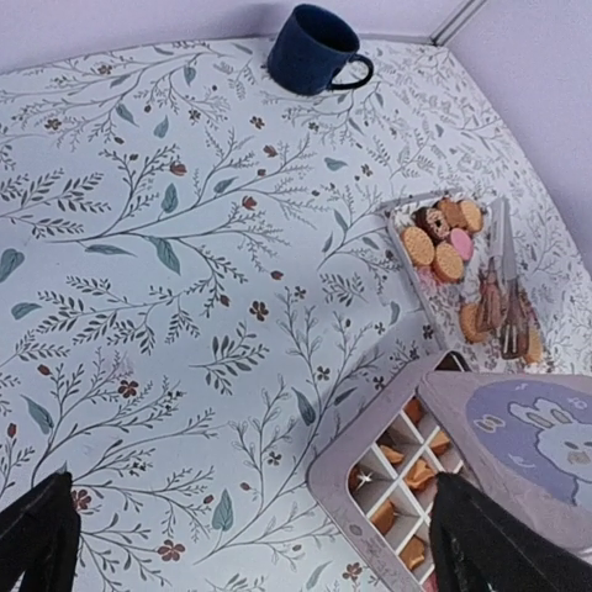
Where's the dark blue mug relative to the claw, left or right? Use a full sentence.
To reach the dark blue mug, the hand has to go right.

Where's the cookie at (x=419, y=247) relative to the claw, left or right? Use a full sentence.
To reach the cookie at (x=419, y=247), the hand has to go right.

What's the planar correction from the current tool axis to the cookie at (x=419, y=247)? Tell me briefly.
Go 185 millimeters right and 60 millimeters down.

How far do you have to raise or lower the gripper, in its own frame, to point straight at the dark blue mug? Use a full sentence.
The TCP, moving up or down in the tool frame to center on the dark blue mug, needs to go 147 millimeters up.

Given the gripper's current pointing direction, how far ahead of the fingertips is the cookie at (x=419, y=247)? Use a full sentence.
Only counting the approach direction, the cookie at (x=419, y=247) is forward of the fingertip plane by 360 millimeters.

